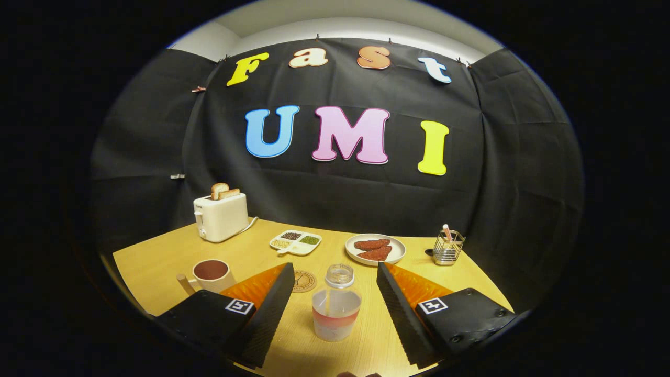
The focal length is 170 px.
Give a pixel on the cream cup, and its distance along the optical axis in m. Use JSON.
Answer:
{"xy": [211, 274], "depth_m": 0.220}

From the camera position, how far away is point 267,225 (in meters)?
0.69

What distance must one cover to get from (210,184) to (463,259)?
4.226 feet

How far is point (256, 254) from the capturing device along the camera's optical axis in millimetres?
437

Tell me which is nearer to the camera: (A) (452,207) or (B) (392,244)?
(B) (392,244)

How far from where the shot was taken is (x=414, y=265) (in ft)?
1.36

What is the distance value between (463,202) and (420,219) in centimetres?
26.6

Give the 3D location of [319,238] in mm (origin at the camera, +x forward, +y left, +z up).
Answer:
(580, 71, -173)

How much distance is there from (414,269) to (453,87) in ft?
3.55

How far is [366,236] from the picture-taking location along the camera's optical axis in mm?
597

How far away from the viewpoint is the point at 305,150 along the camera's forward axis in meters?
0.74

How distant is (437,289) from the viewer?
0.08 metres

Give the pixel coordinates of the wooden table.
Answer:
(157,267)

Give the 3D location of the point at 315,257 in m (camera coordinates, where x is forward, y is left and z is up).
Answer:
(0.454, 0.067, -0.203)

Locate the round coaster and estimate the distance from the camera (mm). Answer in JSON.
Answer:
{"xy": [303, 281], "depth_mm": 329}

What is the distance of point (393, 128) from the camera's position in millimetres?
694

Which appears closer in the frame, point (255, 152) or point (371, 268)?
point (371, 268)

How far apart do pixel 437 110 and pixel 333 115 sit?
0.53 metres

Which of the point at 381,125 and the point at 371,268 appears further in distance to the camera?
the point at 381,125

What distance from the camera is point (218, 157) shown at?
30.90 inches
